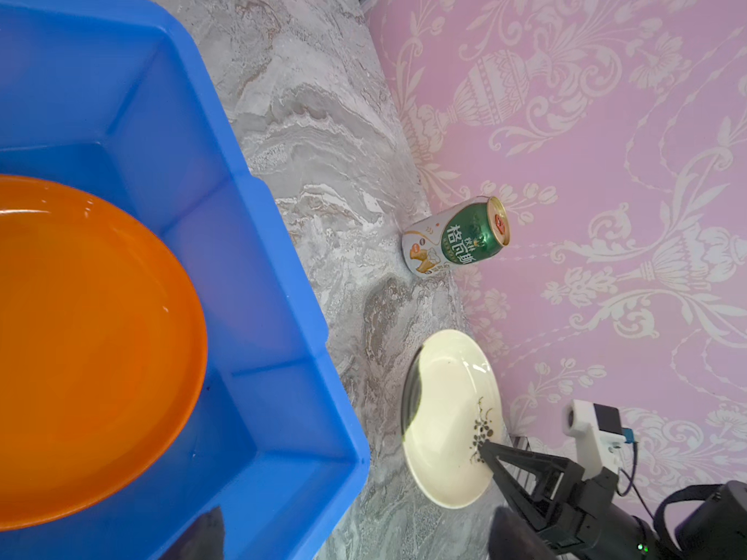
What sign is the orange plate seen at (24, 345)'s horizontal offset from centre if rightward counts as positive, positive or negative? negative
Scanning sideways across the image, starting from which edge, right or left, would the blue plastic bin seen at (61, 89) turn up later? right
